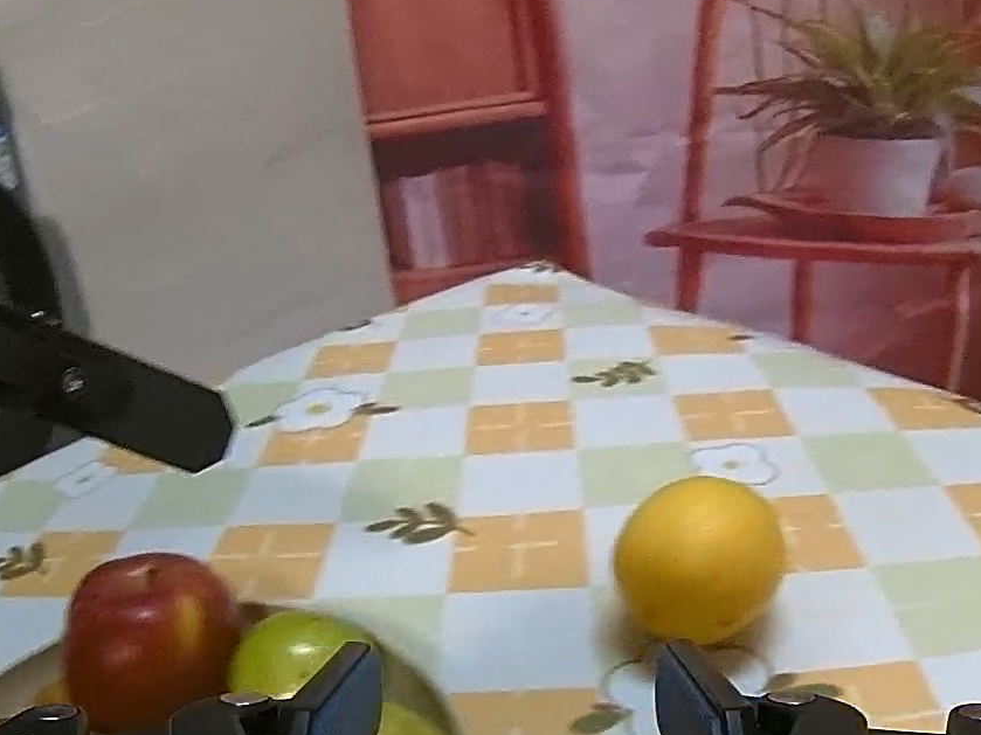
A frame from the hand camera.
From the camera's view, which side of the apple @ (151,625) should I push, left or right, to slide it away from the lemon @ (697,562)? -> right
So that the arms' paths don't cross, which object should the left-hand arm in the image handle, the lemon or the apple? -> the apple
